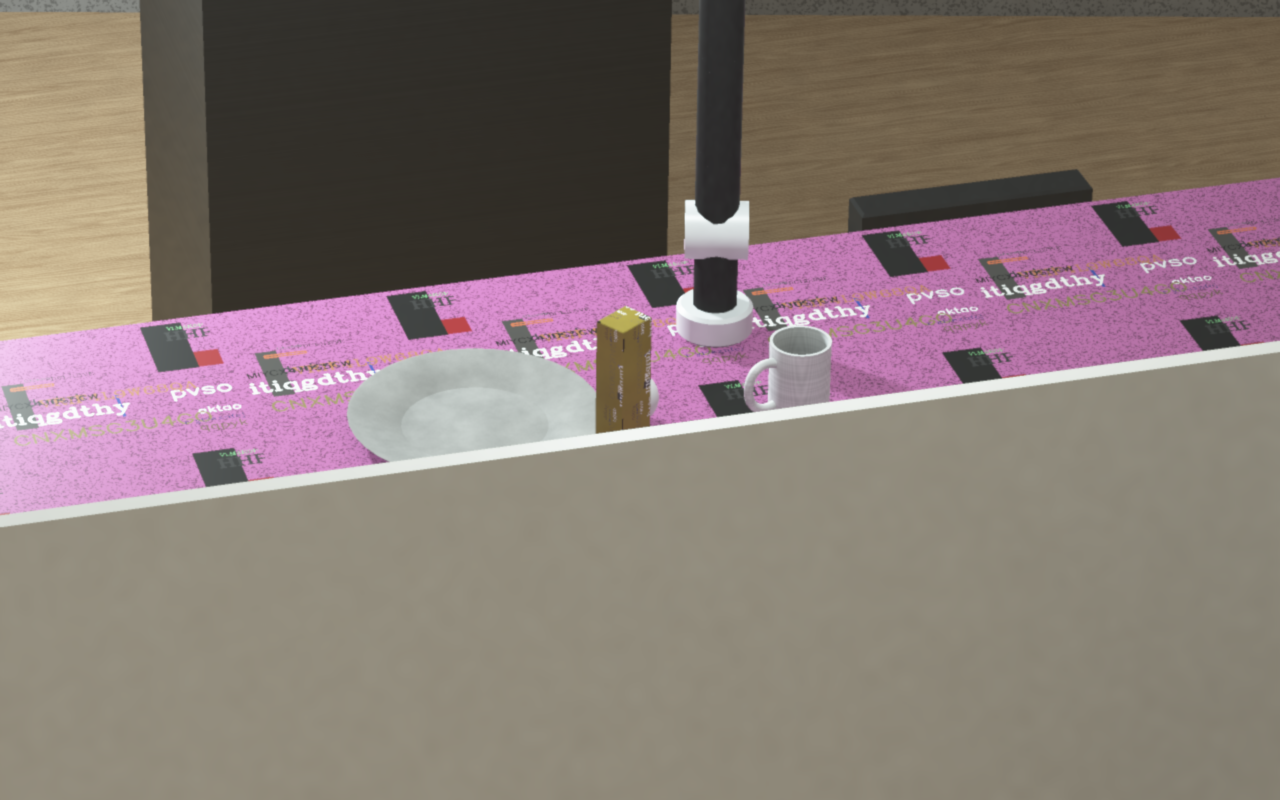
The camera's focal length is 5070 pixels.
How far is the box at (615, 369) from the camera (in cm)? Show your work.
Physical span ~ 5.6 cm
Edges: (596, 369), (650, 370)
Apparent span = sqrt((650 - 596)**2 + (370 - 369)**2) = 54 px
Depth = focal length * physical span / apparent span = 5070 * 5.6 / 54 = 525.8 cm
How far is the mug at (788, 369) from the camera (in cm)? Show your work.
Physical span ~ 8.2 cm
Edges: (752, 369), (830, 369)
Apparent span = 830 - 752 = 78 px
Depth = focal length * physical span / apparent span = 5070 * 8.2 / 78 = 533.0 cm
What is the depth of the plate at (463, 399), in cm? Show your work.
Physical span ~ 26.0 cm
Edges: (347, 415), (587, 383)
Apparent span = sqrt((587 - 347)**2 + (415 - 383)**2) = 242 px
Depth = focal length * physical span / apparent span = 5070 * 26.0 / 242 = 544.7 cm
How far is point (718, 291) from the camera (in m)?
5.462
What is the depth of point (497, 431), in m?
5.314
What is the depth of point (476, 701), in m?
4.788
